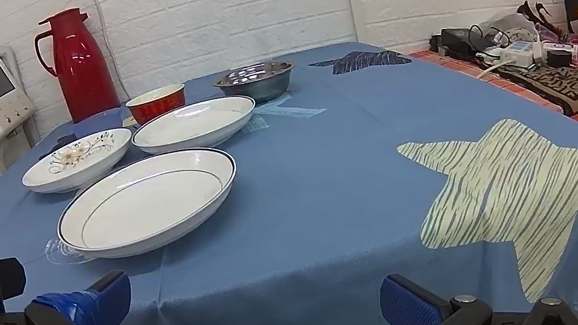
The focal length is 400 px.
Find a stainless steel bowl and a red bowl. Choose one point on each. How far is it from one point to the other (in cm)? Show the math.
Stainless steel bowl: at (264, 81), depth: about 60.5 cm
Red bowl: at (149, 105), depth: about 62.0 cm
Difference across the image: about 18.9 cm
Depth difference = 62.0 - 60.5 = 1.5 cm
Distance = sqrt(difference across the image^2 + depth difference^2) = sqrt(18.9^2 + 1.5^2) = 19.0 cm
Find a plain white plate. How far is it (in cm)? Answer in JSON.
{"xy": [147, 205], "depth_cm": 38.0}
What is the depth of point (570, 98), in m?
0.576
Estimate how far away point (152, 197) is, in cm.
39.0
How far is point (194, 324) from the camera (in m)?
0.256
